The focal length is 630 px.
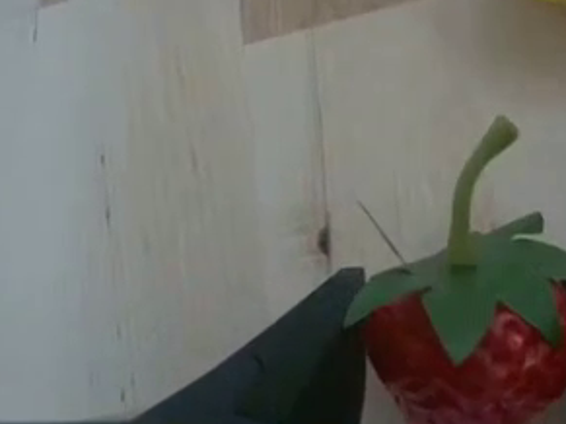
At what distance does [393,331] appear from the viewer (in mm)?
90

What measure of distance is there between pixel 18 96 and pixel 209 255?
0.067 meters

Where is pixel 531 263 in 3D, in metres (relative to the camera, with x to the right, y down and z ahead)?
(0.037, 0.008, 0.091)

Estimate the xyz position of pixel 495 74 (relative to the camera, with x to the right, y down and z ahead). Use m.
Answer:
(0.043, -0.028, 0.122)

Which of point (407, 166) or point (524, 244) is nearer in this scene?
point (524, 244)

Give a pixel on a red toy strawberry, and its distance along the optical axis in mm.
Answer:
(473, 351), 84 mm

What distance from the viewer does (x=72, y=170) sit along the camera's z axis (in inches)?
5.97

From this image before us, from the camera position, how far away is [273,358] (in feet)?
0.243

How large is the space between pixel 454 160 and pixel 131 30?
8.5cm

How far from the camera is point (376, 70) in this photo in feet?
0.433

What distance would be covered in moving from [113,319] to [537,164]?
3.55 inches

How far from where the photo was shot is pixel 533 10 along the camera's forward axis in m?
0.123

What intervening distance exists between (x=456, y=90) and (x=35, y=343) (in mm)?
100

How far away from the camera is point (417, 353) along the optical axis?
0.285 ft

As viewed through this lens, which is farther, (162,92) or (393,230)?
(162,92)

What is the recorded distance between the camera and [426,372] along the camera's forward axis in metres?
0.086

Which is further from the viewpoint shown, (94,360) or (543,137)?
(94,360)

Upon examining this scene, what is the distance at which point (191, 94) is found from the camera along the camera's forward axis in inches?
5.77
